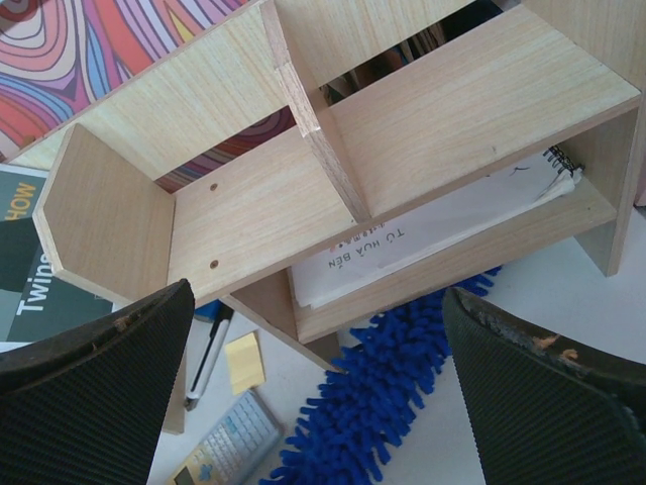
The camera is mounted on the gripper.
how much to nudge the hand left or right for the calculator at (245,434)

left by 9.4 cm

Side offset from my fingertips to the white notebook at (546,176)?

right by 20.2 cm

Tell me the gap between the fingertips and the blue fluffy duster at (361,411).

22.0 cm

Along the approach direction, how far must the gripper still advance to reach the white notebook at (546,176)?

19.8 cm

Report the distance the calculator at (245,434) lies ahead of the fingertips along the gripper's heading.

5.4 cm

